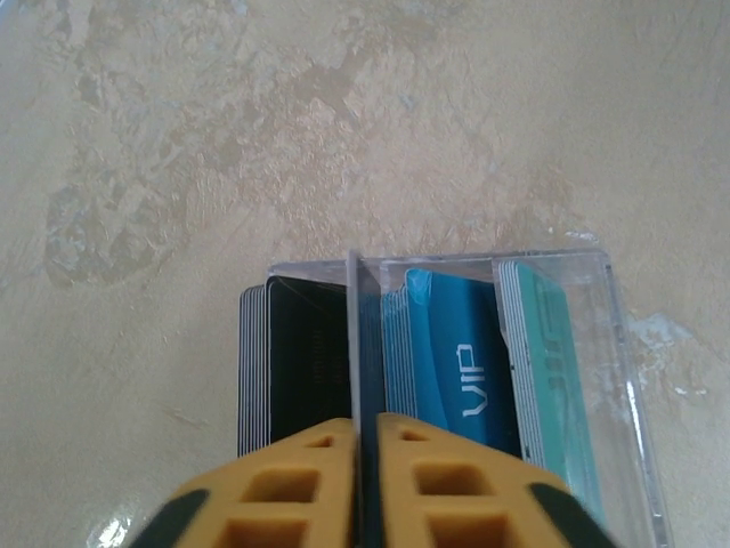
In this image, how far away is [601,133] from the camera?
0.19 metres

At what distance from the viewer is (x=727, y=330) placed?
161 mm

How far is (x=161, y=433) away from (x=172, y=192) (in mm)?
115

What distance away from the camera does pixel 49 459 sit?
199 mm

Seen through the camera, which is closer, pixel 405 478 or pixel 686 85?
pixel 405 478

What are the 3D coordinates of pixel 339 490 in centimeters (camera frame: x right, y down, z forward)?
(-0.3, 3.1, 6.3)

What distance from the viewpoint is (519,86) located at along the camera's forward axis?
0.20m

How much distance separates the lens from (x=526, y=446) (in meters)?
0.12

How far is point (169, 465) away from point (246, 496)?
14.6 centimetres

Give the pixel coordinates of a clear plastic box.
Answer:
(623,378)

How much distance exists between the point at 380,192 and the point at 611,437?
0.434ft

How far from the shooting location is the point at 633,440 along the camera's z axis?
0.16m

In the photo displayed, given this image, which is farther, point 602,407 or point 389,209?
point 389,209

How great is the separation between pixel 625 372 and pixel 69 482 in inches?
9.27

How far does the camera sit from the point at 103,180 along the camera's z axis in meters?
0.23

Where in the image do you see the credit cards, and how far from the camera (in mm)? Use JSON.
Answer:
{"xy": [456, 364], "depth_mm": 129}

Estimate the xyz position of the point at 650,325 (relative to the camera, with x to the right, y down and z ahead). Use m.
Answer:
(0.110, 0.021, 0.166)

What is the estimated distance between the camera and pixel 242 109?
228 millimetres

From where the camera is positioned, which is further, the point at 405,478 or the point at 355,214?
the point at 355,214
